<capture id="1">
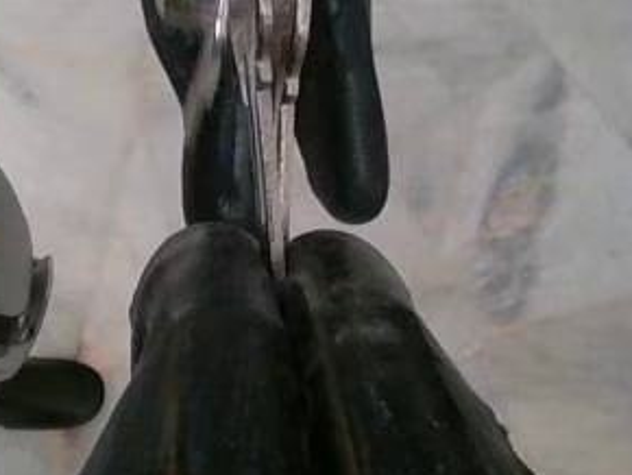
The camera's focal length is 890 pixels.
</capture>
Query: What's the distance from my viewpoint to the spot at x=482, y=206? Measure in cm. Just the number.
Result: 103.4
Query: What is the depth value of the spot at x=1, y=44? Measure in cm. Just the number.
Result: 97.1
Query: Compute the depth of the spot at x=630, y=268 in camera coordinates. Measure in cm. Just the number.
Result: 105.0
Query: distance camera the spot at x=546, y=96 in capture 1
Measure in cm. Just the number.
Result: 111.2
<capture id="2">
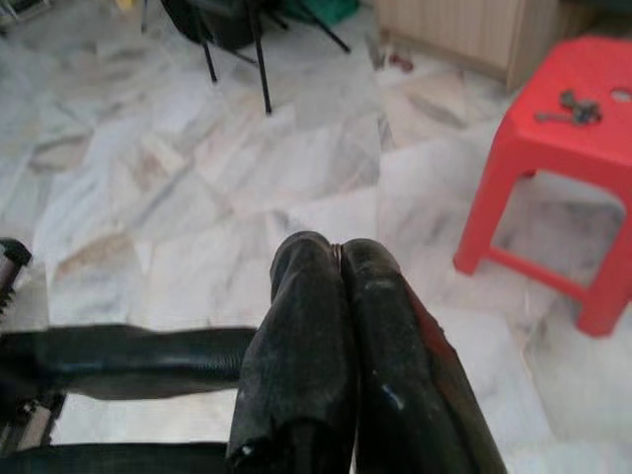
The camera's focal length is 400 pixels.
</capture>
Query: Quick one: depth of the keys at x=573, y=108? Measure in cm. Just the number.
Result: 59.2
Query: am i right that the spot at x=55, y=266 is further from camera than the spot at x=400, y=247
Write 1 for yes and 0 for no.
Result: 1
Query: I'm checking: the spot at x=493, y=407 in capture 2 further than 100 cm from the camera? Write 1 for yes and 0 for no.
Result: 0
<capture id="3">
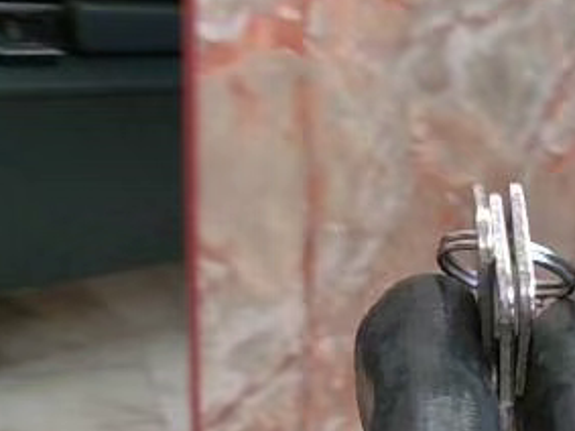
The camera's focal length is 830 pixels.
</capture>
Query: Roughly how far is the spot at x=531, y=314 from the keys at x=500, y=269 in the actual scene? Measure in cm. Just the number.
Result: 0.8
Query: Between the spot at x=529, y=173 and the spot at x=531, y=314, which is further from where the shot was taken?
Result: spot at x=529, y=173
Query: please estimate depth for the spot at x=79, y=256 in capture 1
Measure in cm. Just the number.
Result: 89.9
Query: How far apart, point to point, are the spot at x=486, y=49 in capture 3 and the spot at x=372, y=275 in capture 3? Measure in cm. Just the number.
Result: 30.9
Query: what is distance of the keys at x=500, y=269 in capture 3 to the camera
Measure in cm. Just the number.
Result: 9.8
